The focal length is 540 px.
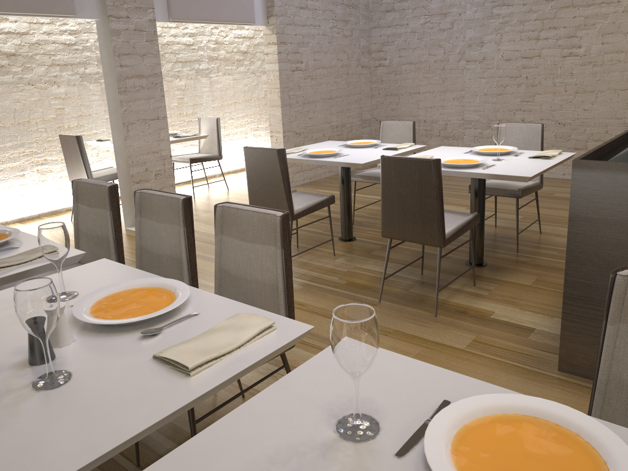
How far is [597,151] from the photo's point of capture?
250 centimetres

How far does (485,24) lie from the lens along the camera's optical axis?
21.9 feet

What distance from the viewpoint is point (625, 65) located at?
585cm

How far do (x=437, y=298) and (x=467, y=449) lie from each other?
226 centimetres

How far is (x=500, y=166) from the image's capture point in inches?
133

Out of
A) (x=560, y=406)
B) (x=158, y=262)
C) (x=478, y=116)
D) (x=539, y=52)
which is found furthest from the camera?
(x=478, y=116)

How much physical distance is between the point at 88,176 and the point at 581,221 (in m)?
4.60

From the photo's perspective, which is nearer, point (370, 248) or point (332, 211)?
point (370, 248)

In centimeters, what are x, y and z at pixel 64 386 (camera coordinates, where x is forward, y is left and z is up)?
(117, 54, -38)

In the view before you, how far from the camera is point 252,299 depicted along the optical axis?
2.08 meters

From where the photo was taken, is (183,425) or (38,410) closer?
(38,410)

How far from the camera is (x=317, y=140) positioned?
7.12 m

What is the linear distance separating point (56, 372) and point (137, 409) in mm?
273

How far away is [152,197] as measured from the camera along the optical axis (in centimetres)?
243

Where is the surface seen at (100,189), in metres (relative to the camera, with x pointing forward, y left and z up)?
(2.70, 1.06, 0.11)

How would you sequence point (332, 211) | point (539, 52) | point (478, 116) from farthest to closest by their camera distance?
point (478, 116) → point (539, 52) → point (332, 211)

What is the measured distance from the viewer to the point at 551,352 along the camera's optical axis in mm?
2668

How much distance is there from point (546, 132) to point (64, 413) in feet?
21.3

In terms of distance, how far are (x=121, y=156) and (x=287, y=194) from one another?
227cm

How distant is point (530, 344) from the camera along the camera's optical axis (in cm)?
275

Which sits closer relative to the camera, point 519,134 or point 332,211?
point 519,134

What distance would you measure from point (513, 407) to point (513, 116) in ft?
20.7

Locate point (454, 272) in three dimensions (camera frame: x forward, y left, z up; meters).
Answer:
(3.75, -0.97, -0.41)
